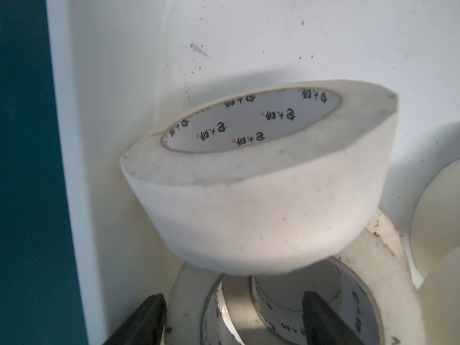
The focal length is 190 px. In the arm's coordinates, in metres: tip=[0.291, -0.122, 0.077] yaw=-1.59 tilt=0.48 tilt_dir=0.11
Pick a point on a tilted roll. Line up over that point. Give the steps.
Tilted roll: at (260, 184)
Where the gripper would land: (241, 248)
Gap right in the picture ≈ 0.010 m
Gap up in the picture ≈ 0.048 m
Picture right, in the arm's axes = (cos(yaw), sin(yaw)) = (cos(-1.59), sin(-1.59)) = (-0.019, -1.000)
Picture up, in the arm's axes = (-sin(yaw), cos(yaw)) = (1.000, -0.019)
Move = gap right × picture right + gap up × picture up = 0.010 × (-0.019, -1.000) + 0.048 × (1.000, -0.019) = (0.048, -0.011) m
Target = tip + move = (0.291, -0.122) + (0.048, -0.011) = (0.339, -0.133) m
Distance to move = √(0.048² + (-0.011)²) = 0.049 m
Lined up before moving (within 0.02 m)? 0.049 ≥ 0.02, so no
